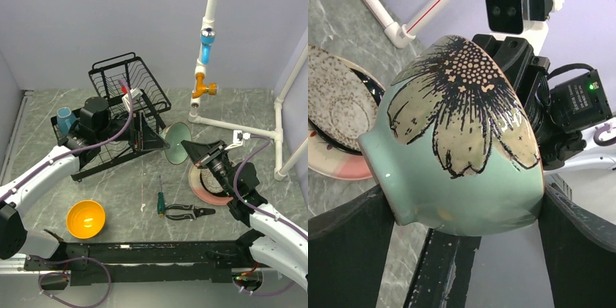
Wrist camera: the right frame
The distance from the fingertips to the bowl located at x=465, y=147 is 40 mm.
